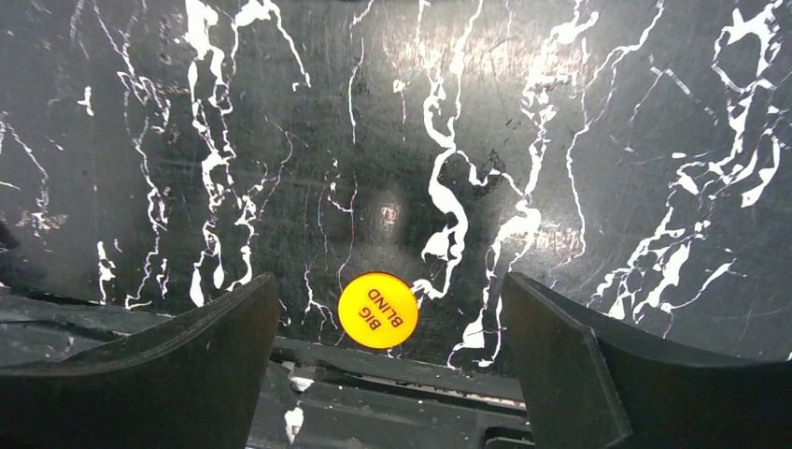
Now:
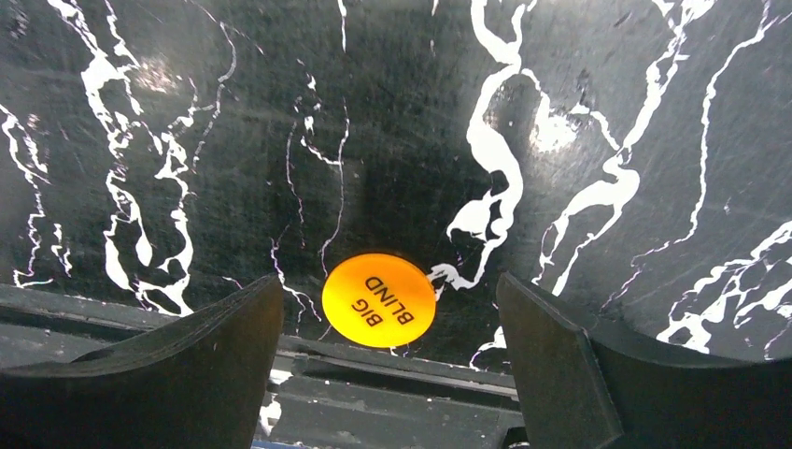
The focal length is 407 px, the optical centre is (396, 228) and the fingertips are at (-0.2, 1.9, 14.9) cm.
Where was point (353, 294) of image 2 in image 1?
[359, 304]
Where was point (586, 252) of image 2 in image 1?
[516, 266]
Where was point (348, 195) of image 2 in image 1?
[357, 232]
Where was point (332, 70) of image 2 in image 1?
[347, 155]
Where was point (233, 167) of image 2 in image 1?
[285, 216]
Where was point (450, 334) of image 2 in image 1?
[431, 336]
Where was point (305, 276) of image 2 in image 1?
[327, 292]
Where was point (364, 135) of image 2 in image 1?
[366, 192]
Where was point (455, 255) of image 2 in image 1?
[428, 272]
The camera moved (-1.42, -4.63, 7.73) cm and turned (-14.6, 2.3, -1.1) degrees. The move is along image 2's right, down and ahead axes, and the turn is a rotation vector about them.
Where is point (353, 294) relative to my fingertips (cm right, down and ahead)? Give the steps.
Match in image 1: (359, 304)
Lens distortion: small
With the camera's turn undone = (359, 304) rotated by (14.6, -2.3, 1.1) degrees = (343, 199)
Parallax in y = 199 − 294 = -95 px
Pixels from centre = 199 − 228 = -29 px
Depth = (focal length × move down − pixels from centre × move ahead) ÷ parallax = (407 × (-4.63) − (-29) × 7.73) ÷ (-95) = (-1884.41 − (-224.17)) ÷ (-95) = -1660.24 ÷ (-95) = 17.5 cm
Right of the camera = (x − centre x) × depth ÷ focal length = (353 − 396) × 17.5 ÷ 407 = -1.8 cm
Down from the camera = (y − centre y) × depth ÷ focal length = (294 − 228) × 17.5 ÷ 407 = 2.8 cm
Offset = (right, down, depth) − fingertips = (-1.8, 2.8, 17.5) − (-0.2, 1.9, 14.9) = (-1.6, 0.9, 2.6) cm
Between the fingers? no
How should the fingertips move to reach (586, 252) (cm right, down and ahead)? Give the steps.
Match in image 1: (516, 266)
Lens distortion: small
With the camera's turn undone = (516, 266) rotated by (14.6, -2.3, 1.1) degrees = (500, 164)
Parallax in y = 164 − 252 = -88 px
Pixels from centre = 164 − 228 = -64 px
Depth = (focal length × move down − pixels from centre × move ahead) ÷ parallax = (407 × (-4.63) − (-64) × 7.73) ÷ (-88) = (-1884.41 − (-494.72)) ÷ (-88) = -1389.69 ÷ (-88) = 15.8 cm
Right of the camera = (x − centre x) × depth ÷ focal length = (586 − 396) × 15.8 ÷ 407 = 7.4 cm
Down from the camera = (y − centre y) × depth ÷ focal length = (252 − 228) × 15.8 ÷ 407 = 0.9 cm
Offset = (right, down, depth) − fingertips = (7.4, 0.9, 15.8) − (-0.2, 1.9, 14.9) = (7.6, -1.0, 0.9) cm
Between the fingers? no
